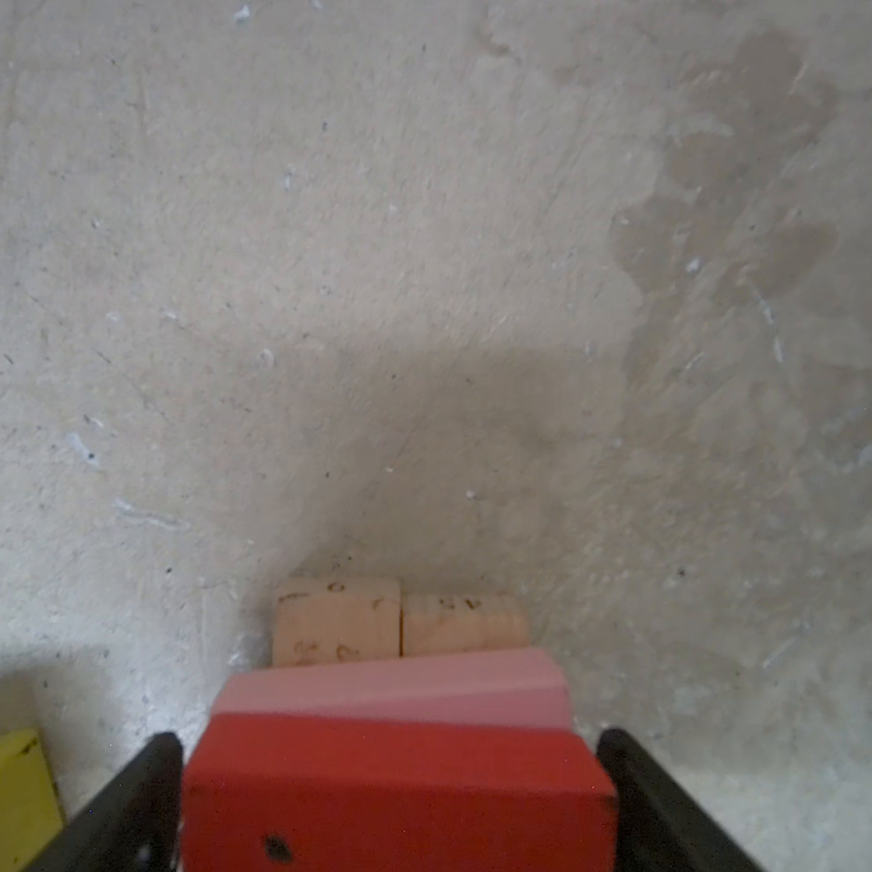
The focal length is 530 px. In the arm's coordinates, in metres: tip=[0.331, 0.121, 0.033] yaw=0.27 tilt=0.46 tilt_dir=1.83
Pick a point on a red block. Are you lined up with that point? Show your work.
Red block: at (393, 816)
Going straight down, the gripper lands at: (380, 766)
Gap right in the image ≈ 0.002 m
Gap up in the image ≈ 0.006 m, ignoring height (the point only appears below the landing spot because of the viewpoint)
Image right, in the arm's axes = (cos(yaw), sin(yaw)) = (cos(0.27), sin(0.27)) = (0.964, 0.267)
Image up, in the arm's axes = (-sin(yaw), cos(yaw)) = (-0.267, 0.964)
Move = gap right × image right + gap up × image up = 0.002 × (0.964, 0.267) + 0.006 × (-0.267, 0.964) = (0.000, 0.006) m
New position = tip + move = (0.331, 0.121) + (0.000, 0.006) = (0.331, 0.127) m
Distance to move = √(0.000² + 0.006²) = 0.006 m
Lined up (within 0.02 m)? 0.006 < 0.02, so yes
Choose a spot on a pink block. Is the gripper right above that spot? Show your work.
Pink block: at (393, 690)
Going straight down, the gripper lands at: (380, 766)
Gap right in the image ≈ 0.002 m
Gap up in the image ≈ 0.015 m
Image right, in the arm's axes = (cos(yaw), sin(yaw)) = (cos(0.27), sin(0.27)) = (0.964, 0.267)
Image up, in the arm's axes = (-sin(yaw), cos(yaw)) = (-0.267, 0.964)
Move = gap right × image right + gap up × image up = 0.002 × (0.964, 0.267) + 0.015 × (-0.267, 0.964) = (-0.002, 0.015) m
New position = tip + move = (0.331, 0.121) + (-0.002, 0.015) = (0.329, 0.136) m
Distance to move = √((-0.002)² + 0.015²) = 0.015 m
Lined up (within 0.02 m)? 0.015 < 0.02, so yes
